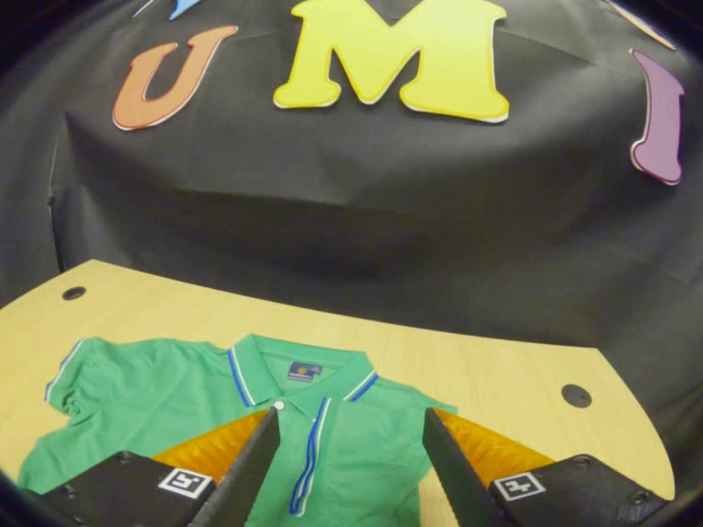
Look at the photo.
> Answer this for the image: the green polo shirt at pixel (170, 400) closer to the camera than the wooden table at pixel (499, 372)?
Yep.
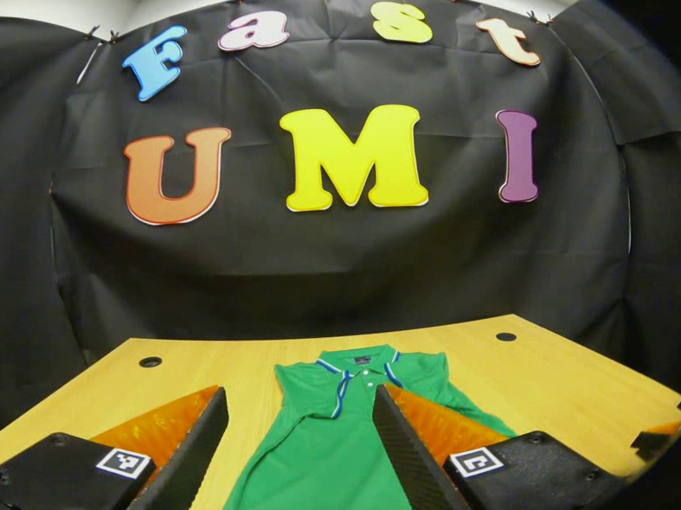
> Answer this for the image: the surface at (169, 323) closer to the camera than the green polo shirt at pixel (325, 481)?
Nope.
